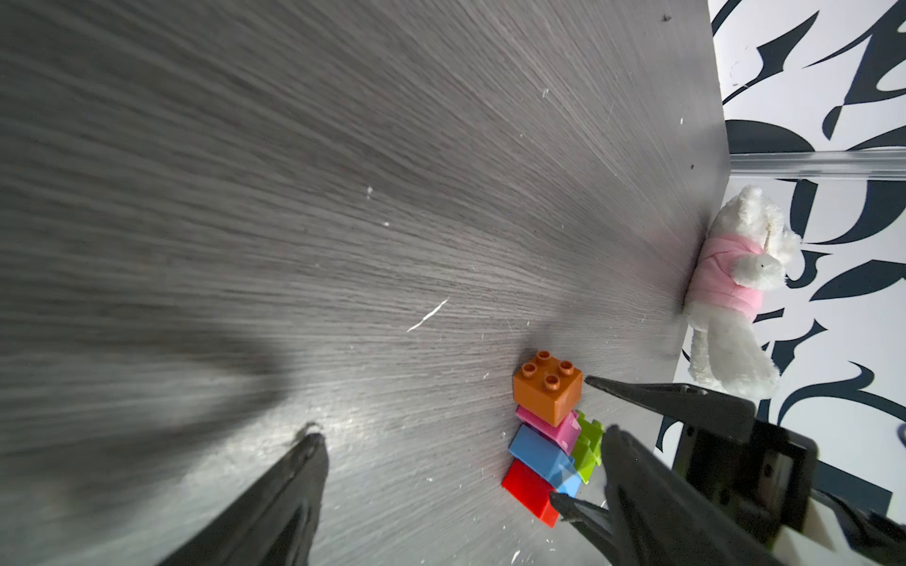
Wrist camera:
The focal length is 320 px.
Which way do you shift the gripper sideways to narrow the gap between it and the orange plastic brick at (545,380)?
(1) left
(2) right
(2)
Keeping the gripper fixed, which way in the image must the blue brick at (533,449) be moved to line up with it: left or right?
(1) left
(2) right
(1)
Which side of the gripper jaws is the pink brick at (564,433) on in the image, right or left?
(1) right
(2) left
(1)
